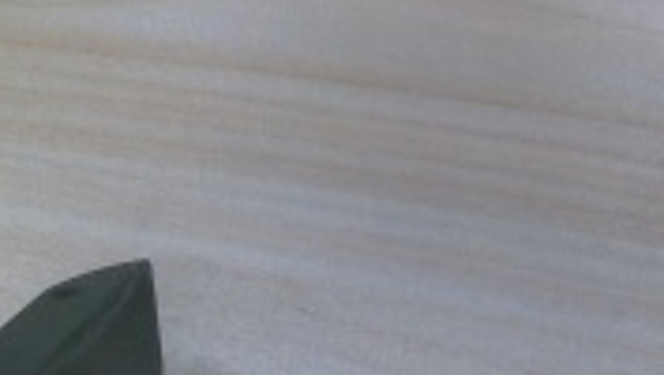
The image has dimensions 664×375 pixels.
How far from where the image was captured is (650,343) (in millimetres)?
105

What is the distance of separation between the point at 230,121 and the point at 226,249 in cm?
2.3

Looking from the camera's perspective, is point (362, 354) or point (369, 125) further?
point (369, 125)

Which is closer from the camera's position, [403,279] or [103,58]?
[403,279]

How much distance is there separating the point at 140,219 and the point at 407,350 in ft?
0.144

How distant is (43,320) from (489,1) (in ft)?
0.302

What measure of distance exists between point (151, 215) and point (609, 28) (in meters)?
0.079

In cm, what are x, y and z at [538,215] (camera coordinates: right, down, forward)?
(3.0, 0.4, 11.7)

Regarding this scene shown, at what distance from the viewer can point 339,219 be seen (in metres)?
0.120

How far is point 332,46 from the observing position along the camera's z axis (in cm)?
13.7

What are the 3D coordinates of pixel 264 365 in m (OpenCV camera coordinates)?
(-0.009, 0.024, 0.109)

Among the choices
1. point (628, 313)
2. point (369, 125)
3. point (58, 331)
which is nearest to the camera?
point (58, 331)

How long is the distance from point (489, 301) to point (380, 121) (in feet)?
0.113

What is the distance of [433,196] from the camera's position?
12.0cm

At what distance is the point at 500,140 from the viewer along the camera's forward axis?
12.4 centimetres

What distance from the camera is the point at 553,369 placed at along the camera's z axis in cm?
10.4

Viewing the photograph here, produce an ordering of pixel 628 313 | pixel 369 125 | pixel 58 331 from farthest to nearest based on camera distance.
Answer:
1. pixel 369 125
2. pixel 628 313
3. pixel 58 331

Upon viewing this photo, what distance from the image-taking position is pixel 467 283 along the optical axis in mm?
112

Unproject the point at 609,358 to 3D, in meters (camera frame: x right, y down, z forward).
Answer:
(0.037, 0.023, 0.104)

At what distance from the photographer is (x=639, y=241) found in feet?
0.370

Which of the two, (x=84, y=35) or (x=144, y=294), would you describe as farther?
(x=84, y=35)

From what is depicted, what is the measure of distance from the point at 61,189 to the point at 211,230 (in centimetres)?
2.4

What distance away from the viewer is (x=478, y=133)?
0.125 meters
